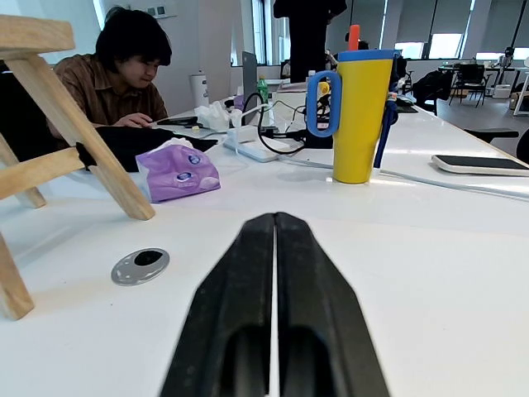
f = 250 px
Query: If the yellow tumbler seen at (x=360, y=82) and the stool leg seen at (x=15, y=299) were slid sideways until both sat on one line of sight from the camera, which would be hidden behind the other, the yellow tumbler seen at (x=360, y=82) or the stool leg seen at (x=15, y=299)?
Result: The yellow tumbler.
Query: Which half of the photo would a careless crop have to discard to lose the stool leg seen at (x=15, y=299), left or right?
Result: Left.
Query: Relative to the stool leg seen at (x=15, y=299), is the camera's pointing error a leftward one?
Result: No.
Query: If pixel size alone were used to judge real size, would that method overestimate or underestimate the stool leg seen at (x=15, y=299) relative to the yellow tumbler seen at (x=360, y=82)?
Result: Overestimate.
